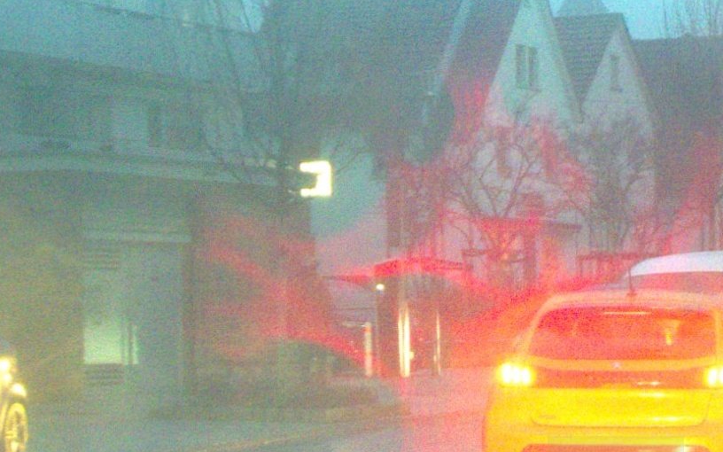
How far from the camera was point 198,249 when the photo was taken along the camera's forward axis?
129 feet

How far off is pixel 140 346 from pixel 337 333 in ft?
8.24

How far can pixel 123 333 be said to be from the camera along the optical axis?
1483 inches

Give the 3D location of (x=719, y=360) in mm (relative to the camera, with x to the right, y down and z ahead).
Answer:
(2049, 764, 17358)

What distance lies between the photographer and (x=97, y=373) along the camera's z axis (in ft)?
120

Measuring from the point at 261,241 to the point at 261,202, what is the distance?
0.52m

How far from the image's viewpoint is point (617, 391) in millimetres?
17417

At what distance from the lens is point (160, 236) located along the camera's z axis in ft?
126

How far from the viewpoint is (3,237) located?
37022 millimetres

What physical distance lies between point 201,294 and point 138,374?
1.52 m

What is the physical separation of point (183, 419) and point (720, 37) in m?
16.2

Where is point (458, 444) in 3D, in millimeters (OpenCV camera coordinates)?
(558, 1245, 17390)

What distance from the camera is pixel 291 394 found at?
114ft

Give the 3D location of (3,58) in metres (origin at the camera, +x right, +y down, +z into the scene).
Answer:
(-7.45, -3.46, 63.54)

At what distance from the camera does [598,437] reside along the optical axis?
17356mm

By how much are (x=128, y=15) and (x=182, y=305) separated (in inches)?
1084

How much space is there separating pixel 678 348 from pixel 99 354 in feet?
65.2

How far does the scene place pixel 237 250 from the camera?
1571 inches
